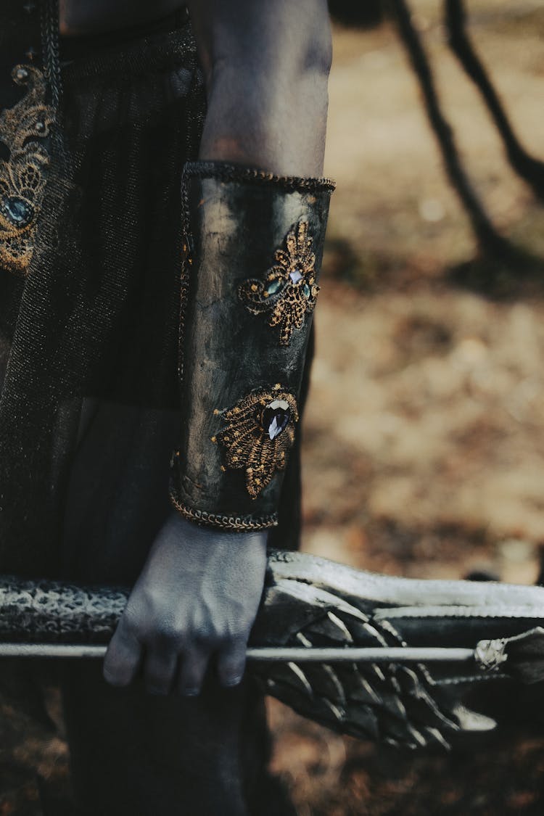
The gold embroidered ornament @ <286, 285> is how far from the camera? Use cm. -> It's about 73.7 cm away.
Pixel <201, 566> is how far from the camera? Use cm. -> It's about 77.0 cm away.
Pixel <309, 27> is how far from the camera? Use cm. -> It's about 71.8 cm away.
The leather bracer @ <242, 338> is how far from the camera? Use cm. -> It's about 74.0 cm away.
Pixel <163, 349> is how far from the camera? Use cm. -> It's about 84.1 cm away.
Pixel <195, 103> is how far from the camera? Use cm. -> It's about 81.0 cm away.
